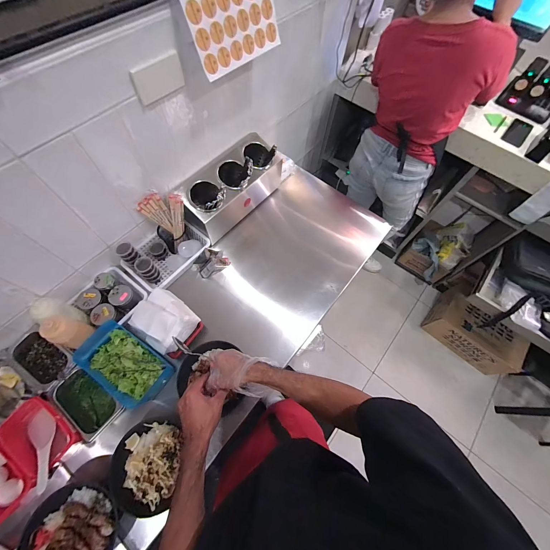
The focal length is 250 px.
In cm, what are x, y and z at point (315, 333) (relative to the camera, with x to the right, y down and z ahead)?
(17.4, 24.8, 107.9)

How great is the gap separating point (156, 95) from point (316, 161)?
1.19 m

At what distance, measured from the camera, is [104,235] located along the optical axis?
0.71m

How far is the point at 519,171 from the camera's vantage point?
0.99 metres

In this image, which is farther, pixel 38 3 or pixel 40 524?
pixel 40 524

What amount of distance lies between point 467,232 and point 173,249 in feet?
5.69

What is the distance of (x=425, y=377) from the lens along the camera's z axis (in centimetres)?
158.2

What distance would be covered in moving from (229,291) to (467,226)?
158.0 cm

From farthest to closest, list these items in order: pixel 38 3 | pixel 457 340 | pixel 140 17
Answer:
pixel 457 340
pixel 140 17
pixel 38 3

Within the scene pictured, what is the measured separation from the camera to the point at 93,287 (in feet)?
2.47

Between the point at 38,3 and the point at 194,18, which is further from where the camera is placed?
the point at 194,18

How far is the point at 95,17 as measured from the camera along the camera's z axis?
43.6cm

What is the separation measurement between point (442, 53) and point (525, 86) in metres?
0.60

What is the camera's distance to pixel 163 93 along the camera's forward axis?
59.5 centimetres

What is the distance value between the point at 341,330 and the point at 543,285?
37.80 inches

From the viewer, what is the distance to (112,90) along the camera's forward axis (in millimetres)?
517

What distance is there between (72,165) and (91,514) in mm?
752

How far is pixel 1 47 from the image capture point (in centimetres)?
37.7

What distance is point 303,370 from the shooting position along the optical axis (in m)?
1.58

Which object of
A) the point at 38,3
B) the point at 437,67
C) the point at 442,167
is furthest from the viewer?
the point at 442,167

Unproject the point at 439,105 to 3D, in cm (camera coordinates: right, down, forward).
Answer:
(54.4, -56.0, 84.1)

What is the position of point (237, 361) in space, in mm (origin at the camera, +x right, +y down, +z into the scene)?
(-81, 188, 554)

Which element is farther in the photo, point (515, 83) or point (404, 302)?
point (404, 302)
